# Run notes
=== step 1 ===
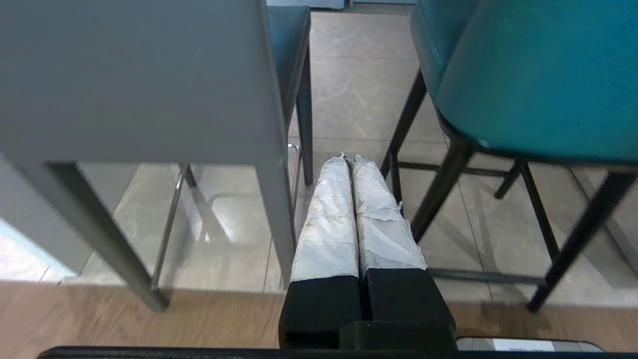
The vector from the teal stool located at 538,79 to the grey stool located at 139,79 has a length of forty-two centimetres.
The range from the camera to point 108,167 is one hundred centimetres.
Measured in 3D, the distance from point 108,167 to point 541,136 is one hundred eleven centimetres.
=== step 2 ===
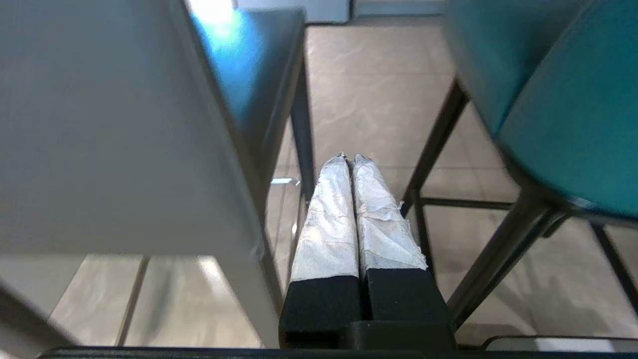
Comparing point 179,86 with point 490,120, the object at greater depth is point 490,120.
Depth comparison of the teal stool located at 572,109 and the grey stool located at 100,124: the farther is the teal stool.
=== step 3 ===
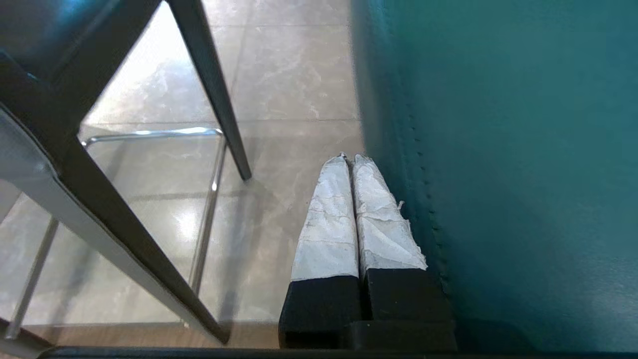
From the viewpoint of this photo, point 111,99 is one hundred thirteen centimetres away.
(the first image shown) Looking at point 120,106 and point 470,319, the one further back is point 470,319.
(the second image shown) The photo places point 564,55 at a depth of twenty-two centimetres.
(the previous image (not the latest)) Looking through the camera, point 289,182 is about one hundred five centimetres away.
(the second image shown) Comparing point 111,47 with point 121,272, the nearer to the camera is point 111,47.
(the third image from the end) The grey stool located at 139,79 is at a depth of thirty-three centimetres.
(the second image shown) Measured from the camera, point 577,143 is twenty-three centimetres away.
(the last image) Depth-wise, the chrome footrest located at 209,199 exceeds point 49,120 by sixty-two centimetres.
